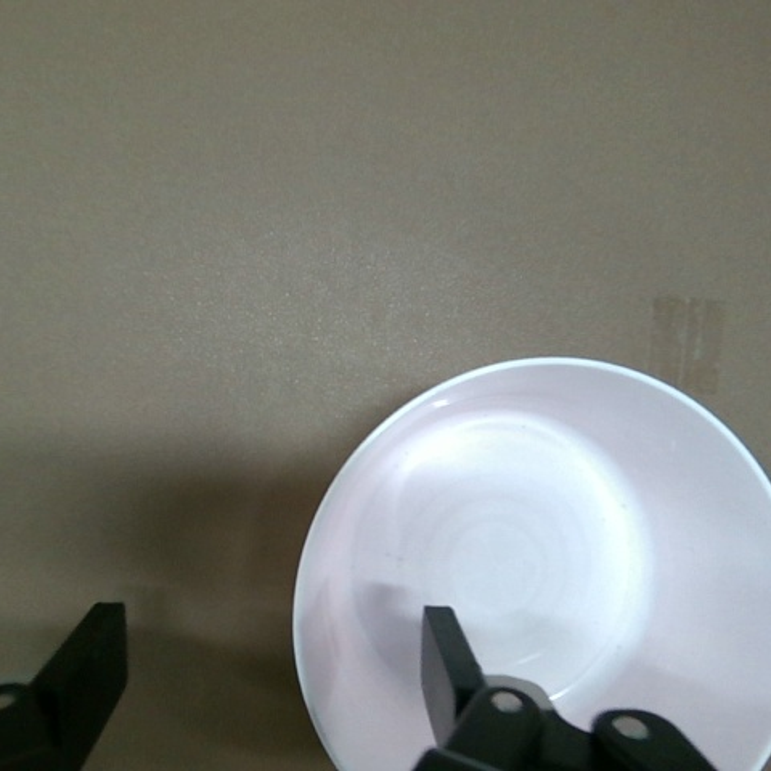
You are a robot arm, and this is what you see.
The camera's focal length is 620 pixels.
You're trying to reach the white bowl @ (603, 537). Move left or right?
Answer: right
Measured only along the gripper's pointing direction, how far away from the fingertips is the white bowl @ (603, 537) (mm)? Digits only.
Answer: 21
